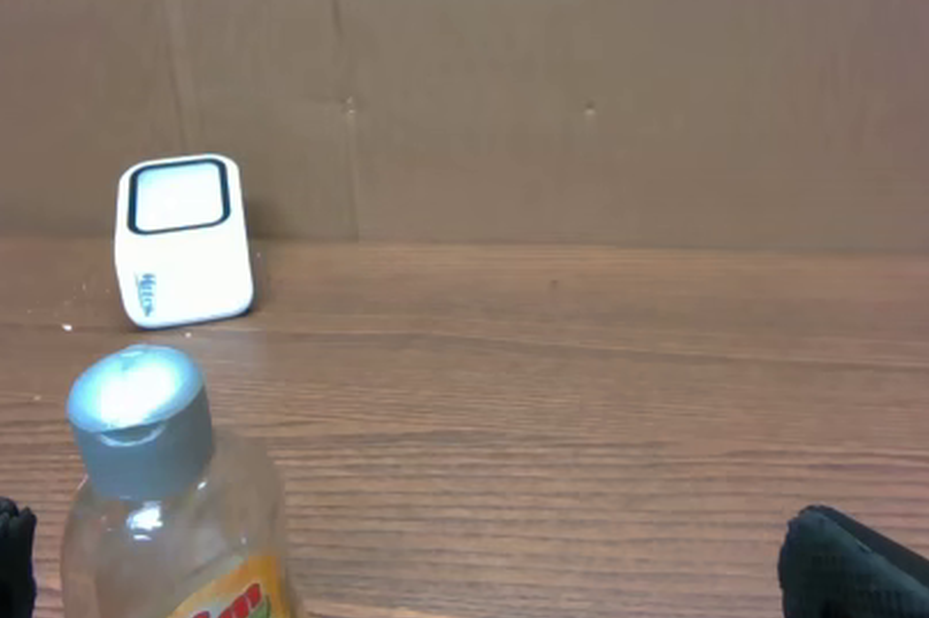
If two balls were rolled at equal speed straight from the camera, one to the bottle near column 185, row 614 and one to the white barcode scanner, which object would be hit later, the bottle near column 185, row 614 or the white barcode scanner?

The white barcode scanner

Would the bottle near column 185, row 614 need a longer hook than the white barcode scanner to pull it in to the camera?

No

